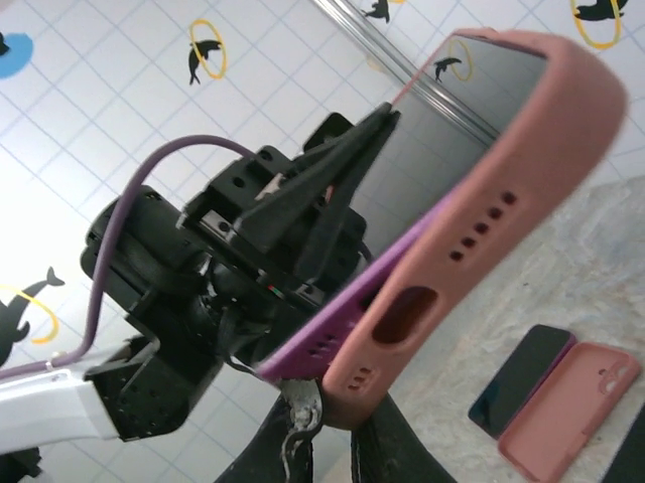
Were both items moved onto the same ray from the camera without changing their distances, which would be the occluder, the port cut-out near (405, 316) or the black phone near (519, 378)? the port cut-out
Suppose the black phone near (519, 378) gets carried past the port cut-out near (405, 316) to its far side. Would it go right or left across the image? left
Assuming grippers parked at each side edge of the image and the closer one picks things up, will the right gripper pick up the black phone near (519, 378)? yes
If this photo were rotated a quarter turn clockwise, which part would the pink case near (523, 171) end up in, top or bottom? bottom
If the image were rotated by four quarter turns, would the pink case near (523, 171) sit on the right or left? right
